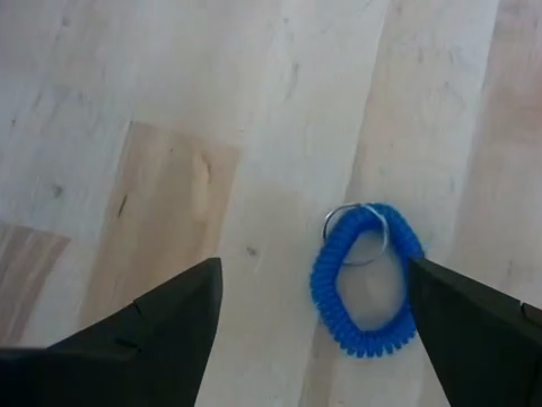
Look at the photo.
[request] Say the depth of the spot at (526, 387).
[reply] The camera is 6.0 centimetres from the spot at (526, 387).
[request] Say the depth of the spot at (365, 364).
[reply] The camera is 14.0 centimetres from the spot at (365, 364).
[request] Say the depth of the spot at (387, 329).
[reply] The camera is 13.7 centimetres from the spot at (387, 329).
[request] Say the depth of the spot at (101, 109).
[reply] The camera is 14.0 centimetres from the spot at (101, 109).
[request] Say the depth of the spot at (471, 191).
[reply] The camera is 14.6 centimetres from the spot at (471, 191).
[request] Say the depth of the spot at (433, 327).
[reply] The camera is 9.0 centimetres from the spot at (433, 327).
